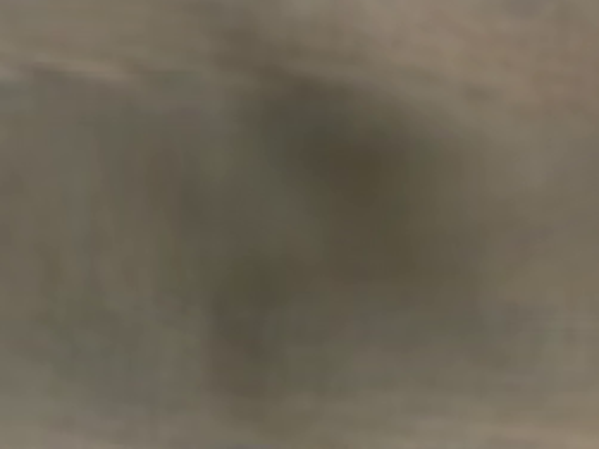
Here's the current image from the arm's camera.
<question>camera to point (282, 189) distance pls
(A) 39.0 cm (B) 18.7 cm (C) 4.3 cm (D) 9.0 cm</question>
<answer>A</answer>
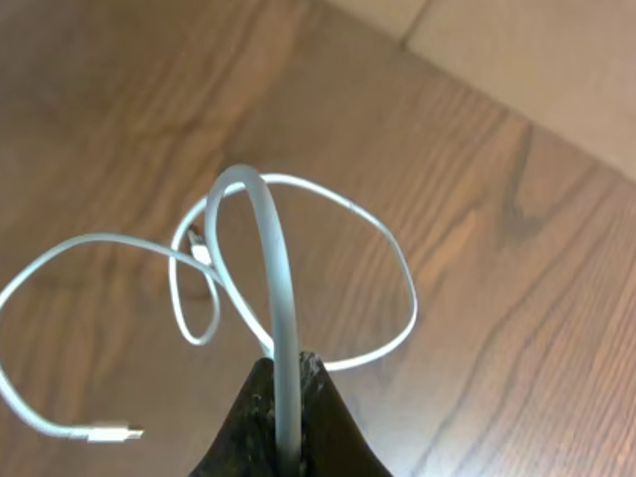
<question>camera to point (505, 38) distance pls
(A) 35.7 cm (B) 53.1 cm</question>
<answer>A</answer>
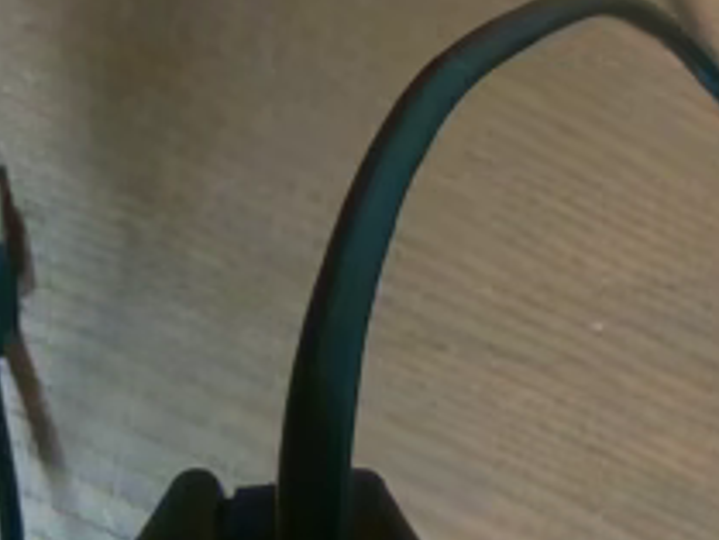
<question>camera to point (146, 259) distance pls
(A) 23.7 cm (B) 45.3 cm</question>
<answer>A</answer>
